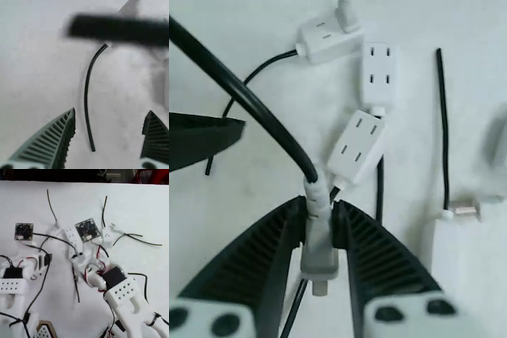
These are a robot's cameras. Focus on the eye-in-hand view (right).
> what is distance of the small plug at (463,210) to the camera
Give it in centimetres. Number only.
22.5
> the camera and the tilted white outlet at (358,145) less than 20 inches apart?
yes
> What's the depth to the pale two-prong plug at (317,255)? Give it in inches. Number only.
5.1
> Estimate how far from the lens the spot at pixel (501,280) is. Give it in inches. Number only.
8.7
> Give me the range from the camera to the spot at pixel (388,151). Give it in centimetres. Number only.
24.5
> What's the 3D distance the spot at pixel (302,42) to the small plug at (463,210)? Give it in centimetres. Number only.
17.6
